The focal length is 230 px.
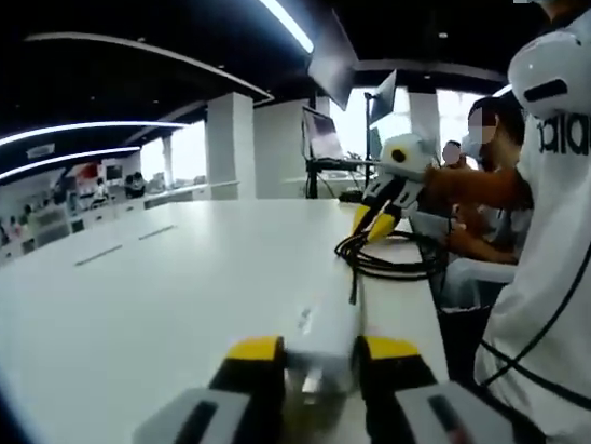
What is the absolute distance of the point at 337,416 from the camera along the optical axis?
3.27 inches

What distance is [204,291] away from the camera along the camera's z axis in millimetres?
228

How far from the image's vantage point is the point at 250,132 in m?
4.65

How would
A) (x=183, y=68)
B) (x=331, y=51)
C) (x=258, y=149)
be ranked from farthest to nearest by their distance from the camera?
(x=258, y=149)
(x=183, y=68)
(x=331, y=51)

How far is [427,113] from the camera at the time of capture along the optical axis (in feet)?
12.38

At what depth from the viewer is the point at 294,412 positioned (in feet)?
0.29

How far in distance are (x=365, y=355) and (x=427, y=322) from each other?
0.09 meters

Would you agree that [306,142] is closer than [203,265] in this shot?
No

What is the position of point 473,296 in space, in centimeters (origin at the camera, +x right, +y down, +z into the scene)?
(38.4, 16.1, 35.9)

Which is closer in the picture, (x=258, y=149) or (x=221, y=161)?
(x=221, y=161)

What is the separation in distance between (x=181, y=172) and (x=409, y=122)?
5611 millimetres

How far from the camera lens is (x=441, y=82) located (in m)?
3.19

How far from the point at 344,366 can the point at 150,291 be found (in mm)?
238

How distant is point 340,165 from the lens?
0.93 m

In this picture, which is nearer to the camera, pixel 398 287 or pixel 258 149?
pixel 398 287

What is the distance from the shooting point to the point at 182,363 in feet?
0.40

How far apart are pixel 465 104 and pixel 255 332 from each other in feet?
17.95

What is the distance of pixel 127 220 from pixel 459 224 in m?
1.34

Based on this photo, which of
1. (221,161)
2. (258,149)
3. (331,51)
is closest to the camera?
(331,51)

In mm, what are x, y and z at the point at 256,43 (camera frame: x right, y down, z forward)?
(-662, -2643, 2572)

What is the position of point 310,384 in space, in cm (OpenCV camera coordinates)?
(0.6, 9.0, 10.3)

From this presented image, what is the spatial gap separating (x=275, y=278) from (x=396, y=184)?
239 millimetres

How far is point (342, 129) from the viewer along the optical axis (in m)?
4.55
